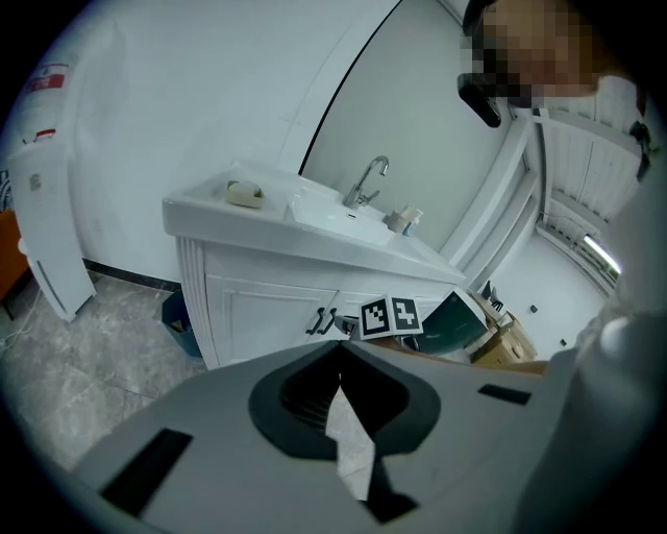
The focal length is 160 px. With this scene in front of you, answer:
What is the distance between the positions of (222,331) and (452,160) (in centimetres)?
165.3

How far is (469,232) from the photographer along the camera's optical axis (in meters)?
1.314

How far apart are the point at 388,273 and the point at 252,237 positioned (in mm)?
323

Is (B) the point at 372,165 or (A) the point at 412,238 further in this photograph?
(A) the point at 412,238

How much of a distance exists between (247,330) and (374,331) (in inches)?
13.28

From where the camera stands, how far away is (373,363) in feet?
0.248

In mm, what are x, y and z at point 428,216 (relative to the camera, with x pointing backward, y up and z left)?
(-1186, 417, -775)

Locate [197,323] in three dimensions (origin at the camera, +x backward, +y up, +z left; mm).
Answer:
(-296, -142, 341)

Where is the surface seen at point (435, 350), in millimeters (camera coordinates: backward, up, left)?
(-1103, -721, -826)

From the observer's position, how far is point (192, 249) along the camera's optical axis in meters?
0.202

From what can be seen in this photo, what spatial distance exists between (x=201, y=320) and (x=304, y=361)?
0.382m

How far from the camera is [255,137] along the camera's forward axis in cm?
45.8

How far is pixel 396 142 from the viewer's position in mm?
748

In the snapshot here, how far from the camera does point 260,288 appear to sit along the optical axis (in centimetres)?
29.9

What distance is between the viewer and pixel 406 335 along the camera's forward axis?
21.8 centimetres

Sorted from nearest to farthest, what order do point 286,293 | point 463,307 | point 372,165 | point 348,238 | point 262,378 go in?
point 262,378, point 348,238, point 286,293, point 372,165, point 463,307

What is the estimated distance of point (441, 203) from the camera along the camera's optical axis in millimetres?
1147

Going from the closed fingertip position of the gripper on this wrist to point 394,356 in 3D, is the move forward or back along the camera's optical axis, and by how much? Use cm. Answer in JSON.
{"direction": "back", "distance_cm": 2.7}

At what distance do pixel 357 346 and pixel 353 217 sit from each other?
2.140 ft

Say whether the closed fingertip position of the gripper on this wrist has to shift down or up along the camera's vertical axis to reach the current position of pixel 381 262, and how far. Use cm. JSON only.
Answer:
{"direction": "up", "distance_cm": 6.0}

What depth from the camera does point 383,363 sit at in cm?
7.5

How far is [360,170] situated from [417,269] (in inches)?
26.81

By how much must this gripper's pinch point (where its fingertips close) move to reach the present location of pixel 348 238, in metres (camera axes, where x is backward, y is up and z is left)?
(-0.161, 0.101, -0.012)

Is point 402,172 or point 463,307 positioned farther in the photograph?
point 402,172

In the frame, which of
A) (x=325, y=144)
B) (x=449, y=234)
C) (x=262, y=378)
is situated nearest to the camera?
(x=262, y=378)

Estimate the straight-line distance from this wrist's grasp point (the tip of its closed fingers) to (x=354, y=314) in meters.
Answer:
0.384

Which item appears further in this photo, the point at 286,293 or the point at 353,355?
the point at 286,293
